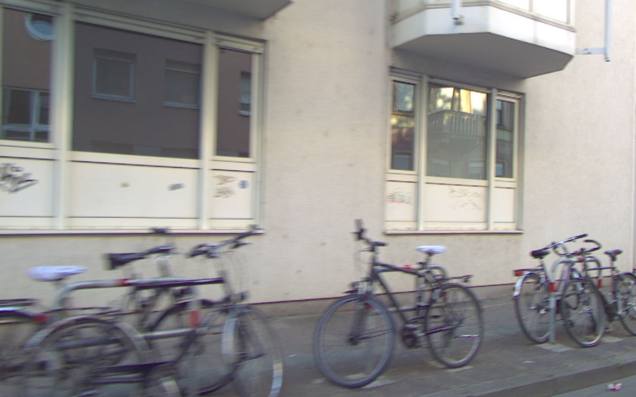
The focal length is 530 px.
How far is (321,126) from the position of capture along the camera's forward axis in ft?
21.0

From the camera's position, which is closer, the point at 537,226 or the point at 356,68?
the point at 356,68

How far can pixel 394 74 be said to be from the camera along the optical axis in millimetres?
7142

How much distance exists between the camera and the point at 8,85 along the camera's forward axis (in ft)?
26.5

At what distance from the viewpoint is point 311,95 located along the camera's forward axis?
20.7 feet

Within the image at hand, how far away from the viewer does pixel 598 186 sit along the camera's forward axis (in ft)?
31.2

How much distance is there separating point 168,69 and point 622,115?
27.7 ft

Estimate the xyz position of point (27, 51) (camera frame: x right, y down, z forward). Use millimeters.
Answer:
(-4495, -2191, 8119)

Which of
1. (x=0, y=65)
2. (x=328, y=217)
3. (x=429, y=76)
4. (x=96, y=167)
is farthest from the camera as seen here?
(x=0, y=65)

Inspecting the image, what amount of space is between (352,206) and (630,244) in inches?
296

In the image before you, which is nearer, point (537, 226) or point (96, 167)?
point (96, 167)

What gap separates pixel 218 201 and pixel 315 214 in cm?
120

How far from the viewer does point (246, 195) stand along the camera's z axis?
239 inches

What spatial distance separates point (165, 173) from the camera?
5551 mm

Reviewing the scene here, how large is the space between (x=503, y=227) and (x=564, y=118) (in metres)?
2.31

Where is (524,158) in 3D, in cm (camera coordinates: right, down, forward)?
(329, -62, 843)

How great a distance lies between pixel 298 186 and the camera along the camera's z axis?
6.27 meters

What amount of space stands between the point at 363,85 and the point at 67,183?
11.9 feet

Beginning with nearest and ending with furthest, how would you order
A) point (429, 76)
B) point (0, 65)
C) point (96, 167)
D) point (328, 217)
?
1. point (96, 167)
2. point (328, 217)
3. point (429, 76)
4. point (0, 65)

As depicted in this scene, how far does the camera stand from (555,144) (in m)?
8.84

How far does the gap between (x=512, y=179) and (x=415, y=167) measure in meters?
2.08

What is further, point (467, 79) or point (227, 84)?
point (227, 84)

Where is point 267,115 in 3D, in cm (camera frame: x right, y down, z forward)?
(-58, -91, 604)
